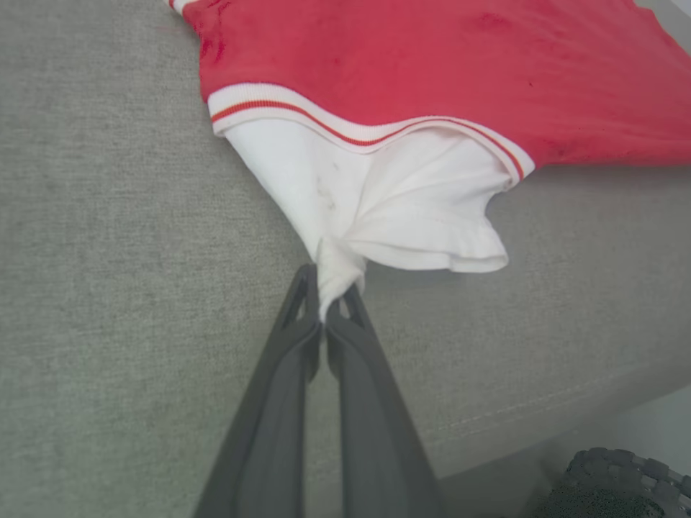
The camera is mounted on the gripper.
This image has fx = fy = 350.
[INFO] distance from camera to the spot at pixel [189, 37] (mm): 173
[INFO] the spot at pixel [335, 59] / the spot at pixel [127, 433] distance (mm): 196
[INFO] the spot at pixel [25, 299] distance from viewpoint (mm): 123
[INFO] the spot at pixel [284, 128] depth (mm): 150
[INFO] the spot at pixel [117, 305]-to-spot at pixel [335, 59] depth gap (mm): 56
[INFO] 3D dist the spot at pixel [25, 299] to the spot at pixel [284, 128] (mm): 118
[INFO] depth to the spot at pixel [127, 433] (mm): 121
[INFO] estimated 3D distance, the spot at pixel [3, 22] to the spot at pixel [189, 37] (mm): 86
